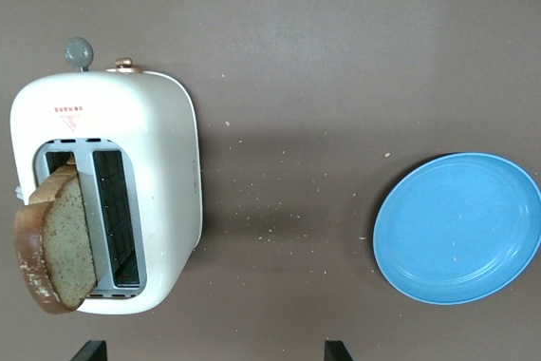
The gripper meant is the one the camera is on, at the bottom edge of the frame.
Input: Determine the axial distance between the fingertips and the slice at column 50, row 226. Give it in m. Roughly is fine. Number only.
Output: 0.11
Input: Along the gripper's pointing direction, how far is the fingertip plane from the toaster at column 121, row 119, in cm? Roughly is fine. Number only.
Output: 14
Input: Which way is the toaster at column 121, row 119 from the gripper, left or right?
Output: left
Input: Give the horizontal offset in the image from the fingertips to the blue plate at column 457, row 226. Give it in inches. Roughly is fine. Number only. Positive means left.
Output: -11
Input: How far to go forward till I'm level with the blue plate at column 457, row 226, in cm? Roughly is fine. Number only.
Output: 30
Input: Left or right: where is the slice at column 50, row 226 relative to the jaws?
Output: left
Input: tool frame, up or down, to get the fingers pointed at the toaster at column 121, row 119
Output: up
